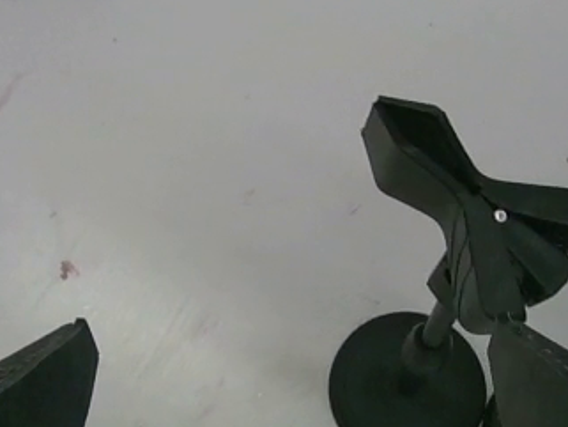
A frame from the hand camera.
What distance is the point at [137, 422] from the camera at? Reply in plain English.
The z-distance from the camera to the point at [137, 422] is 495 mm.
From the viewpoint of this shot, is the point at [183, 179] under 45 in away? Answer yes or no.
Yes
